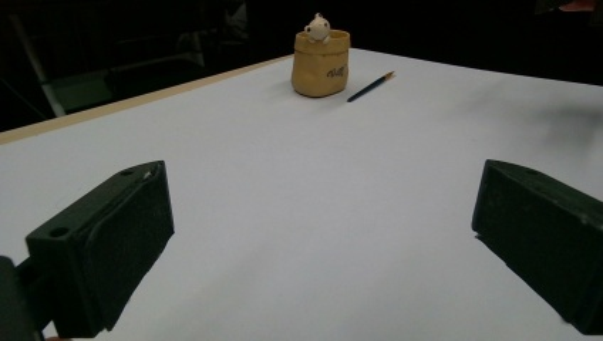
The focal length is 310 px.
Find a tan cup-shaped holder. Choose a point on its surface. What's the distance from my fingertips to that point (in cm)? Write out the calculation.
Where the fingertips would meet: pixel (329, 176), depth ~ 11.2 cm
Tan cup-shaped holder: pixel (319, 74), depth ~ 41.8 cm
Forward = object depth - fingertip depth = 41.8 - 11.2 = 30.6 cm
Right of the fingertips ~ 1.4 cm
Down from the fingertips ~ -13.3 cm
Straight-line distance = sqrt(forward**2 + right**2 + down**2) = sqrt(30.6**2 + 1.4**2 + (-13.3)**2) = 33.4 cm
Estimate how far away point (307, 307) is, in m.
0.174
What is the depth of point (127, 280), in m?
0.070
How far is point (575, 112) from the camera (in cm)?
39.2
